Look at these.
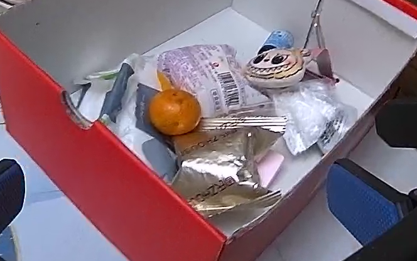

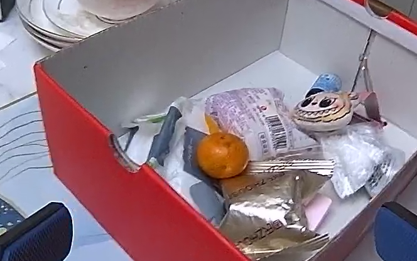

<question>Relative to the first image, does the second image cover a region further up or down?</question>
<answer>up</answer>
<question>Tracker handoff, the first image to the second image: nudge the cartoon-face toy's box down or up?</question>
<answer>down</answer>
